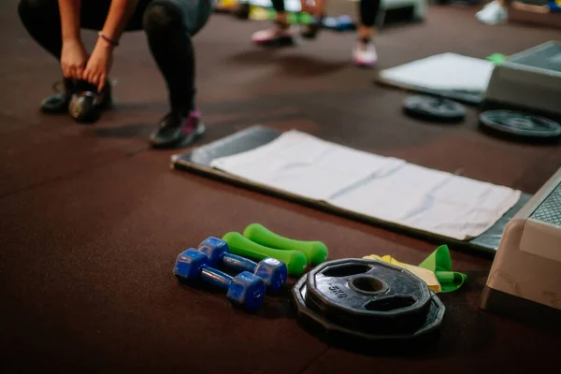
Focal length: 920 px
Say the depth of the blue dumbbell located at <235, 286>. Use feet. 5.4 ft
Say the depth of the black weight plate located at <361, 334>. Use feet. 5.1 ft
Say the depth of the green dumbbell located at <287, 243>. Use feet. 6.0 ft
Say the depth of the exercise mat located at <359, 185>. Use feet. 7.0 ft
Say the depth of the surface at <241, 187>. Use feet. 6.9 ft
